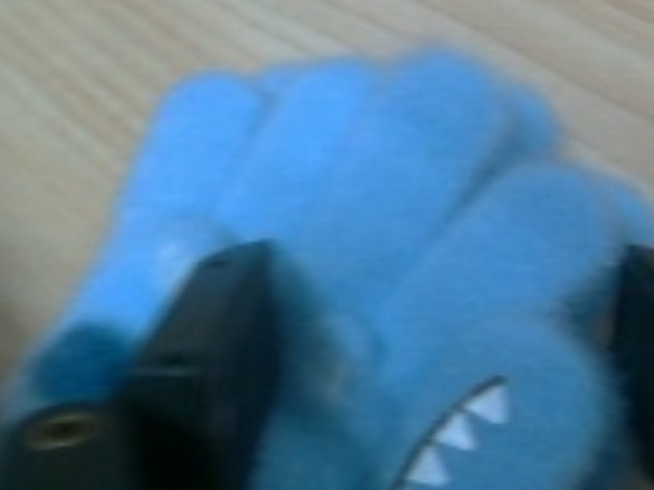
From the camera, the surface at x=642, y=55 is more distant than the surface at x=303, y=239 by 4.1 centimeters.
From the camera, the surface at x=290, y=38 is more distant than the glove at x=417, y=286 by 6.2 centimeters.
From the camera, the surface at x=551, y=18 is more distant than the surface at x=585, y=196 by 5.2 centimeters.
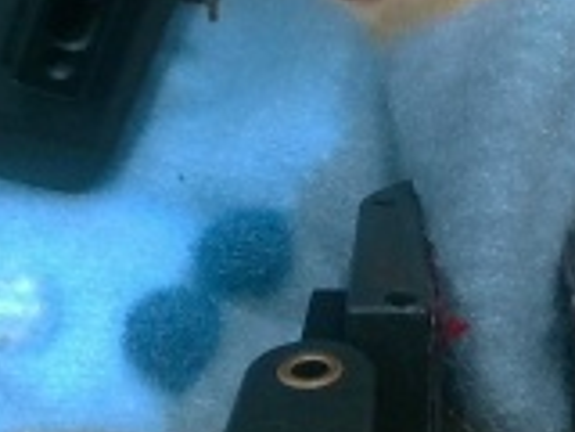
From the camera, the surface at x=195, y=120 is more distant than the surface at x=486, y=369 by 4.5 centimeters.
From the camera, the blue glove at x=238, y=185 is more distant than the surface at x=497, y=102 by 2.9 centimeters.
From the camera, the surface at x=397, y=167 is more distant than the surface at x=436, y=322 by 3.1 centimeters.
